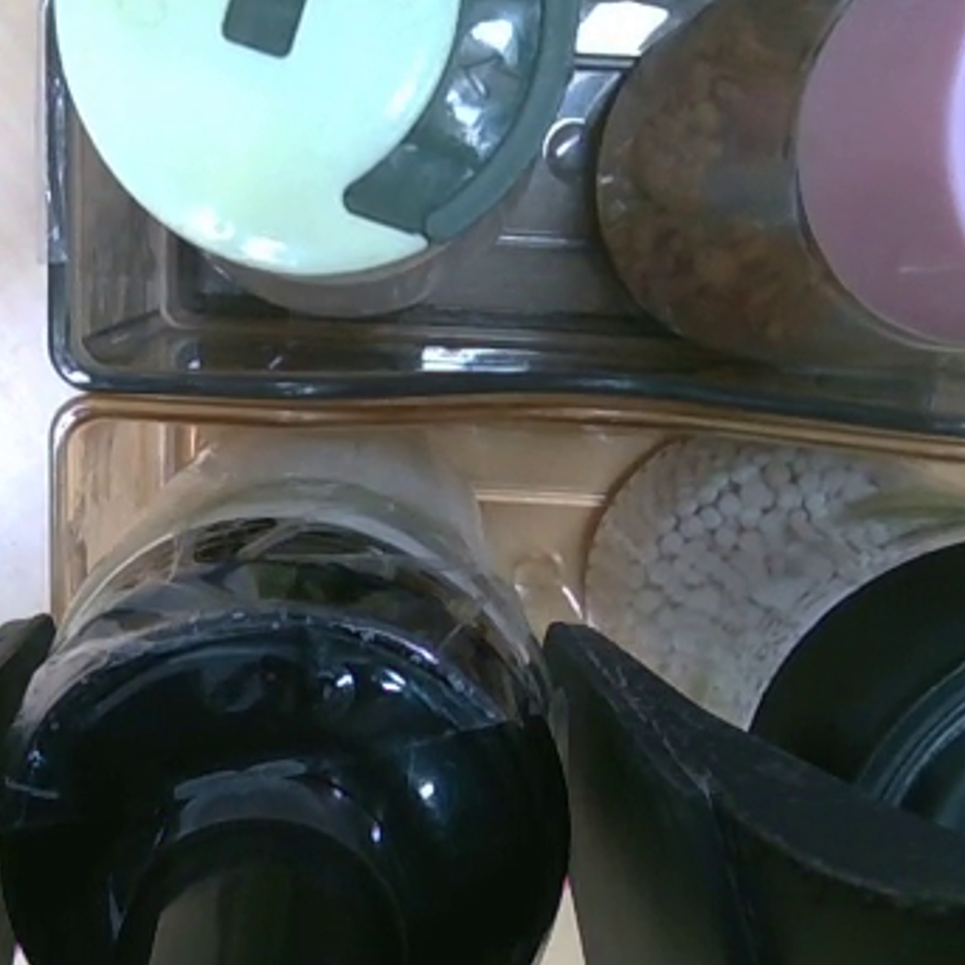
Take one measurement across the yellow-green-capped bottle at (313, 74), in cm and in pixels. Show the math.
Real size ≈ 4.5 cm
Edge pixels: (66, 74), (569, 74)
Size in pixels = 569 - 66 = 503 px
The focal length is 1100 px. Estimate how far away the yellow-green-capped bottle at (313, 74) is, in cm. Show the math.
Depth = focal length · real size / size in pixels = 1100 · 4.5 / 503 = 9.8 cm
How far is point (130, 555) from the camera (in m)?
0.13
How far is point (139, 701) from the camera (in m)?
0.11
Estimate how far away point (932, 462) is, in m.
0.15
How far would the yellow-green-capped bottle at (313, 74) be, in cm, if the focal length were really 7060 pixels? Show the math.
Depth = focal length · real size / size in pixels = 7060 · 4.5 / 503 = 63.2 cm
